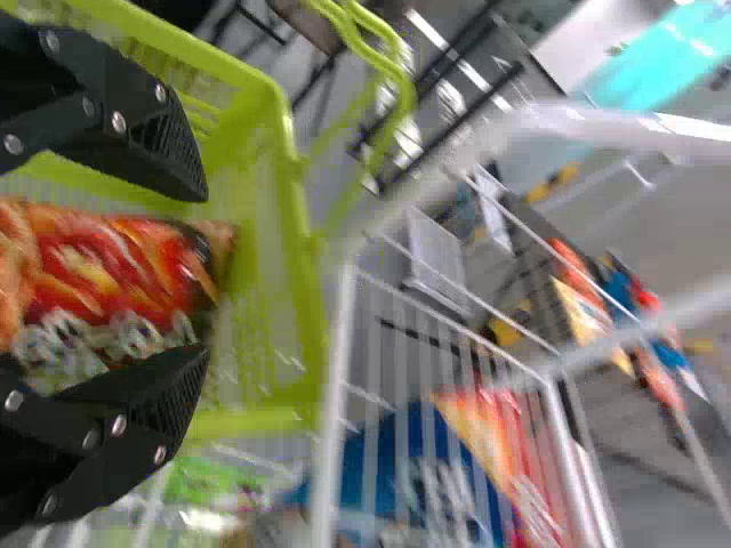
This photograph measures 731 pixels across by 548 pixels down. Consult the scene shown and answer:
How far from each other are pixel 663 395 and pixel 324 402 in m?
1.264

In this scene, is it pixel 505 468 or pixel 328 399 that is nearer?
pixel 328 399

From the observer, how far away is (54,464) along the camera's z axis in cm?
10.7

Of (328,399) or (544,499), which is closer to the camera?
(328,399)

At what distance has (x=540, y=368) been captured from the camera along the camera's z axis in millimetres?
443

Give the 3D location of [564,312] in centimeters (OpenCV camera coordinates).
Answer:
(44.0, 9.3, 101.8)

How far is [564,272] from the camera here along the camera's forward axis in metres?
1.146

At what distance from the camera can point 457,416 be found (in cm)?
36.9

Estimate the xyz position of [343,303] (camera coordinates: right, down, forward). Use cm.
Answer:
(-1.8, 2.1, 30.0)

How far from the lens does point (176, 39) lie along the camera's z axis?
33.2 centimetres

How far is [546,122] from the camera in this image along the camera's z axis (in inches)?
9.83

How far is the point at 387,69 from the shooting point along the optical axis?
23.1 cm

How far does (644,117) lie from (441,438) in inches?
10.46

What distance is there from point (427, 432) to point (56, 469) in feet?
0.961

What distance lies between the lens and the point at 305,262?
30.4 centimetres

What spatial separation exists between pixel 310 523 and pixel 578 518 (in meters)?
0.253

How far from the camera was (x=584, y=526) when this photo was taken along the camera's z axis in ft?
1.144

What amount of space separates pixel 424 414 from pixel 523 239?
91.7 cm

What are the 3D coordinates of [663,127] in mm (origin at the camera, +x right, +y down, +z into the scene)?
(163, -81, 249)

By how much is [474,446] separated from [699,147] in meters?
0.257
